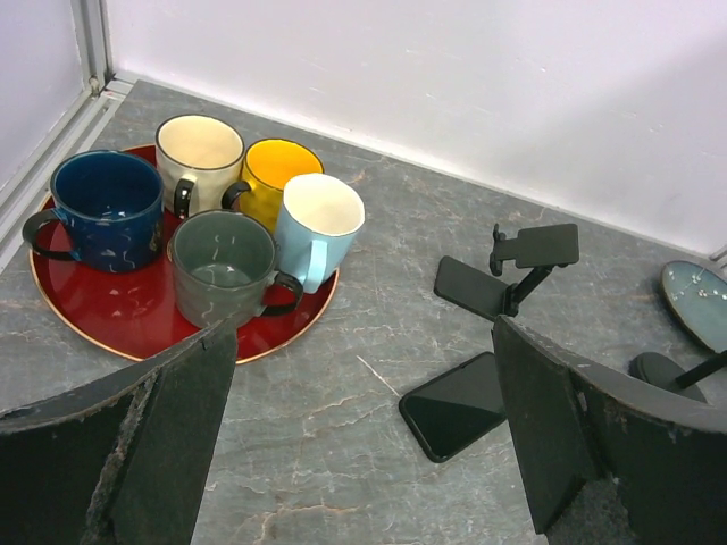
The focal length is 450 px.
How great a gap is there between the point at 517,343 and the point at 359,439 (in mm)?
334

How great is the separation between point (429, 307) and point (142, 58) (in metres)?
0.544

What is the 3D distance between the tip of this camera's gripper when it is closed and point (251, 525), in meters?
0.291

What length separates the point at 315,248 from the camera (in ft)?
1.352

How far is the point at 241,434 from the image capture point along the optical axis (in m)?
0.393

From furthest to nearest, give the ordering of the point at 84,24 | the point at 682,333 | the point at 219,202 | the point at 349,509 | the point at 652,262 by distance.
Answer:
the point at 652,262
the point at 682,333
the point at 84,24
the point at 219,202
the point at 349,509

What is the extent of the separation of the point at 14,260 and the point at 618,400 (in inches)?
20.20

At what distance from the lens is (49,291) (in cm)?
39.9

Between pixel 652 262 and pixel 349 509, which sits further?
pixel 652 262

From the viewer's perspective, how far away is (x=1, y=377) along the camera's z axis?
14.02 inches

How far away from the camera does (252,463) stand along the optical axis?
382 millimetres

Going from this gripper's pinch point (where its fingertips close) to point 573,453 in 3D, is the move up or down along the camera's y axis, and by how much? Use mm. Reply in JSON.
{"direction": "down", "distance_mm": 19}

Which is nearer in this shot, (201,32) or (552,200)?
(201,32)

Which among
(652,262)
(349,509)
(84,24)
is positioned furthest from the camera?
(652,262)

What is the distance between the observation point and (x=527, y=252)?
0.520 m

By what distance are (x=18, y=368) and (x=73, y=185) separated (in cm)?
16.5

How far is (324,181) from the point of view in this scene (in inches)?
17.82

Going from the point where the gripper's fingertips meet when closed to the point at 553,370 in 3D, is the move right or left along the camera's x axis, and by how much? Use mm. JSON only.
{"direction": "right", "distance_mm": 44}

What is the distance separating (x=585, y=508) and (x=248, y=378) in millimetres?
377

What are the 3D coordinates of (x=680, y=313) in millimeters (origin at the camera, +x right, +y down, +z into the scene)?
(492, 63, 697)

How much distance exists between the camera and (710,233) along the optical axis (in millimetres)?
881

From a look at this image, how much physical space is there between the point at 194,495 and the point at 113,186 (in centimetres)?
40.6

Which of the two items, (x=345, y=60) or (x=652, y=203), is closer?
(x=345, y=60)

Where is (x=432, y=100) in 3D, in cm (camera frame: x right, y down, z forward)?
(9.5, -26.7, 68.1)

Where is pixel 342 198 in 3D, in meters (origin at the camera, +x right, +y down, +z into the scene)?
(-0.028, -0.077, 0.452)

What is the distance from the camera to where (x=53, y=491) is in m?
0.064

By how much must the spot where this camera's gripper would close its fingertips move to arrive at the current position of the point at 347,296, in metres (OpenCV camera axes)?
(-0.025, 0.008, 0.374)
